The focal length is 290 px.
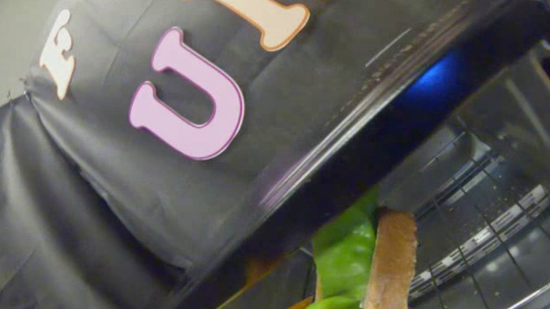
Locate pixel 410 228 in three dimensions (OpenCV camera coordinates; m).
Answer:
(0.052, 0.033, 0.099)

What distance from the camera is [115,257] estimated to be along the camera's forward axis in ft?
2.365

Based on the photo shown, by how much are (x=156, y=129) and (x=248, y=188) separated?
0.945 feet

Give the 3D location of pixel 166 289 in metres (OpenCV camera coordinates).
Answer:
(-0.353, 0.431, 0.734)

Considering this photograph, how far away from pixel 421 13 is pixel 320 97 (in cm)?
27.1

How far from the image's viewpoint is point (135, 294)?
673mm

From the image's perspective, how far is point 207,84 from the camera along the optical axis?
23.28 inches

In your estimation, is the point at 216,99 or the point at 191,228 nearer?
the point at 216,99

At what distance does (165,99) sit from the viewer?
2.092 feet

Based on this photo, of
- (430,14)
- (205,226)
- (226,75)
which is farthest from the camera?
(205,226)

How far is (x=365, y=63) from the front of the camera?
49.1 cm

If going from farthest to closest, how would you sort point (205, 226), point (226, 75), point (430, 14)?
1. point (205, 226)
2. point (226, 75)
3. point (430, 14)

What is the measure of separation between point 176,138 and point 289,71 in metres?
0.321

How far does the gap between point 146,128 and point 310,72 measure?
43.0 centimetres

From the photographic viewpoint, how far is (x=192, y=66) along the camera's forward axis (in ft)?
1.916

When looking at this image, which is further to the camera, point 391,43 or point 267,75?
point 267,75

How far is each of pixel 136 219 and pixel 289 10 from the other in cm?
74.6

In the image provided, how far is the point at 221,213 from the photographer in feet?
2.339

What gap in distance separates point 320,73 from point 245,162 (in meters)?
0.271

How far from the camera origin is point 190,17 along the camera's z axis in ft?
1.772

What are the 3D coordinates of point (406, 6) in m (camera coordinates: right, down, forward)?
(0.213, -0.325, 0.428)

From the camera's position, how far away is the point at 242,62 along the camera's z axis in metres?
0.552

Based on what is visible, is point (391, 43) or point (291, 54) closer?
point (391, 43)
